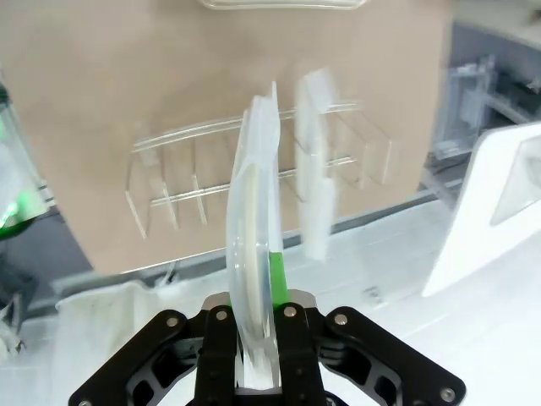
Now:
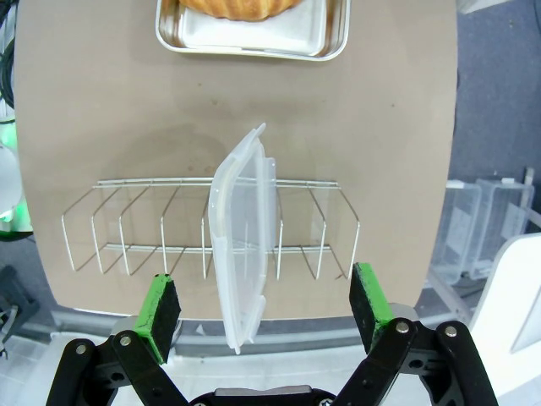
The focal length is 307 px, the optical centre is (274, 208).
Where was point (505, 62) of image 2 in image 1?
out of view
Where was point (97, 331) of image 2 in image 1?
[98, 282]
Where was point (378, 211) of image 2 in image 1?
[388, 122]
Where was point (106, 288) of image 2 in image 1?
[155, 242]
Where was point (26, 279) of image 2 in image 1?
[17, 261]
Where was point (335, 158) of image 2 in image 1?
[353, 84]
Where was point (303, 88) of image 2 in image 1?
[323, 26]
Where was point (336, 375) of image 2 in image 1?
[330, 264]
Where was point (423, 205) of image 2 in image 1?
[421, 113]
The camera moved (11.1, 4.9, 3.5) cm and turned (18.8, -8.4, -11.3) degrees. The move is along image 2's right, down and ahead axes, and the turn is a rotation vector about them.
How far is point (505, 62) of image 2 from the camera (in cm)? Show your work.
Match in image 1: out of view, so can't triangulate
Depth ≈ 110.9 cm
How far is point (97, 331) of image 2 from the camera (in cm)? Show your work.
Match in image 1: (98, 282)
Lens distortion: too large to triangulate
Depth ≈ 156.0 cm
